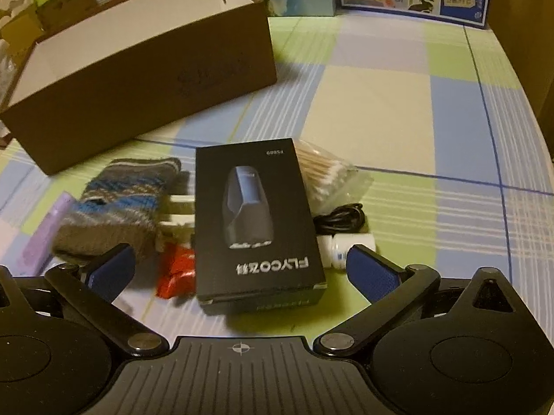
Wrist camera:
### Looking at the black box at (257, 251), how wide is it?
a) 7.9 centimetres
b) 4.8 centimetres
a)

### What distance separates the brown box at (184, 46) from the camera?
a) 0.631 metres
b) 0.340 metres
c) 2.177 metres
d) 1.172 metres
b)

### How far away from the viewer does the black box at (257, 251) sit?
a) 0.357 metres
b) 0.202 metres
b)

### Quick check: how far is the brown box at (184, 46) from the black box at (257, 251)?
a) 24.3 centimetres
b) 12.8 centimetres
a)

